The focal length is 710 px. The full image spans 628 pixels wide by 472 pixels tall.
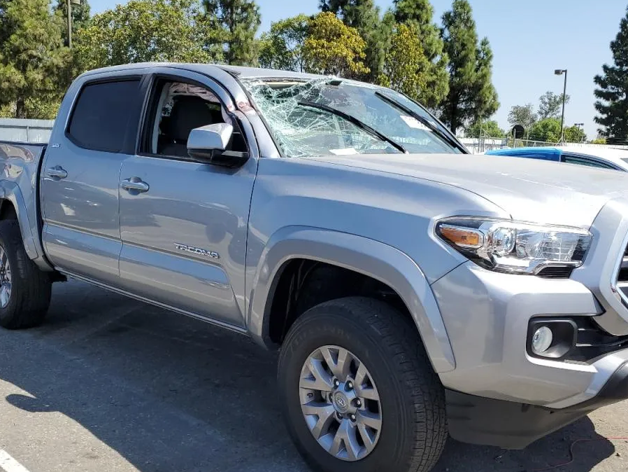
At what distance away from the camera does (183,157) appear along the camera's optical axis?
4.14 meters

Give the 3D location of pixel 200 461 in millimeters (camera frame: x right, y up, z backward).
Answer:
(-558, -1108, -3482)

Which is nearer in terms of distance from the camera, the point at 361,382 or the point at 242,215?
the point at 361,382

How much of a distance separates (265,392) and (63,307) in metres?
2.80

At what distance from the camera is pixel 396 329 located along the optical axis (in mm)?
2912

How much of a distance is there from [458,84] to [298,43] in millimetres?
11884

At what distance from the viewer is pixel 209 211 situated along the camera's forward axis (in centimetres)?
377

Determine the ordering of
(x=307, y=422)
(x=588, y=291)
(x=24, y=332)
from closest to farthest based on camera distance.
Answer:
(x=588, y=291)
(x=307, y=422)
(x=24, y=332)

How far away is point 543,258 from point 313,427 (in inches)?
51.0

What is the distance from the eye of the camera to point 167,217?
4.03m

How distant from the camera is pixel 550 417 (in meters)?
2.77

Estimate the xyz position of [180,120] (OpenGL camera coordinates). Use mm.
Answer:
(-838, 724, -4575)

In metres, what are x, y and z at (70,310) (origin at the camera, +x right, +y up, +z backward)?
(-2.14, -0.66, -6.35)

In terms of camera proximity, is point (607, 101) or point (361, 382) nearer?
point (361, 382)

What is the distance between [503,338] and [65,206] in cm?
341

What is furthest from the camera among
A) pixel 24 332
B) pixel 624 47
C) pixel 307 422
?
pixel 624 47

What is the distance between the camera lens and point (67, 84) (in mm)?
41413

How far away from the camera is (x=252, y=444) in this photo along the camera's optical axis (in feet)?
12.1

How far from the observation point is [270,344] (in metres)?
3.66

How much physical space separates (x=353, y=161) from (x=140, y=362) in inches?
94.0

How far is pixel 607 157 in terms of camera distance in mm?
7106

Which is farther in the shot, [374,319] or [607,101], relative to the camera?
[607,101]

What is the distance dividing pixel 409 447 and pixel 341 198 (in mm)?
1108
